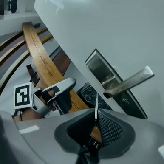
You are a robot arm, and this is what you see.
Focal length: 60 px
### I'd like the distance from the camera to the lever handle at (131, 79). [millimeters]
99 millimeters

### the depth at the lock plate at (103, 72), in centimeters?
19.5 centimeters

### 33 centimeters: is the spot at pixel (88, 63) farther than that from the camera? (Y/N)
N

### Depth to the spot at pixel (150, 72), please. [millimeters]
66 millimeters

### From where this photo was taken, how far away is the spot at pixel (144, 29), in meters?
0.071 meters

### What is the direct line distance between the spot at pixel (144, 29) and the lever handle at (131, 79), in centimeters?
12.4 centimeters

